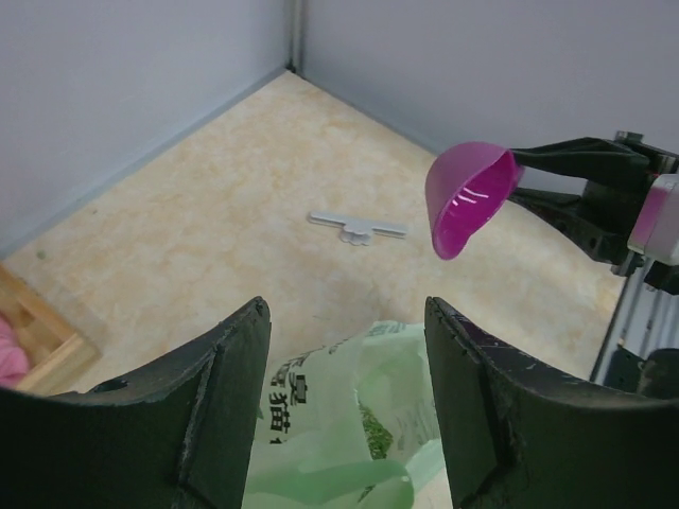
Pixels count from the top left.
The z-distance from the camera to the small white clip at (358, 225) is 61.7cm.
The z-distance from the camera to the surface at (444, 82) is 69.7cm.
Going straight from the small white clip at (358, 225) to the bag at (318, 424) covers 39.5cm.
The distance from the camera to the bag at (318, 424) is 25.3cm.
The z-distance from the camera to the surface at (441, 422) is 12.1cm.
